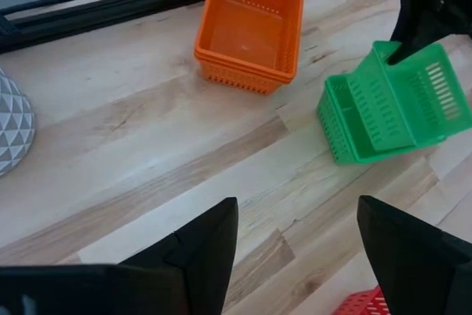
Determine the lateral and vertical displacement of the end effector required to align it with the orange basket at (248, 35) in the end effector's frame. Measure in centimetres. The gripper should go 4.4 centimetres to the left and 8.5 centimetres up.
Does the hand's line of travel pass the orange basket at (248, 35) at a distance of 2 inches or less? no
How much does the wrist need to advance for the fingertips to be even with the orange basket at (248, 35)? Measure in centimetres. That'd be 32.9 centimetres.
